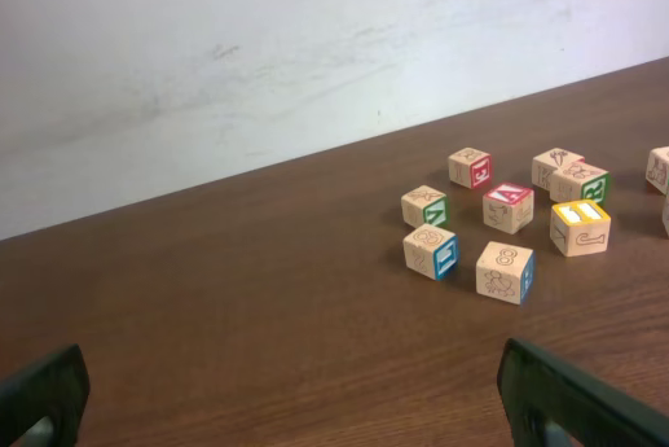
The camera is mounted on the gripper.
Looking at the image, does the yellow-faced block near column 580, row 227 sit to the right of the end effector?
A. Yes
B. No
A

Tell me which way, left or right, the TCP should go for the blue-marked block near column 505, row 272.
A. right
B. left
A

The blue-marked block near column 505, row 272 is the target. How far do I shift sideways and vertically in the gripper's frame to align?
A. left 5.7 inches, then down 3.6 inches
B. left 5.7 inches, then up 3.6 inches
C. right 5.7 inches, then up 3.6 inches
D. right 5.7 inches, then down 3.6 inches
D

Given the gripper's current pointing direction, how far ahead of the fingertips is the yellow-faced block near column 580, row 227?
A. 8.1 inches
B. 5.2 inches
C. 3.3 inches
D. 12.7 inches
A

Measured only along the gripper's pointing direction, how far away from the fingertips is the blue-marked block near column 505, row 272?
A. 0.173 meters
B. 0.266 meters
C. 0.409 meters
A

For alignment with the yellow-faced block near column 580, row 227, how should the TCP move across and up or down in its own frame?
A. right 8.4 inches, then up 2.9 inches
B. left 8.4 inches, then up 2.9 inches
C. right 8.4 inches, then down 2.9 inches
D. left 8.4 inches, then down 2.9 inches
C

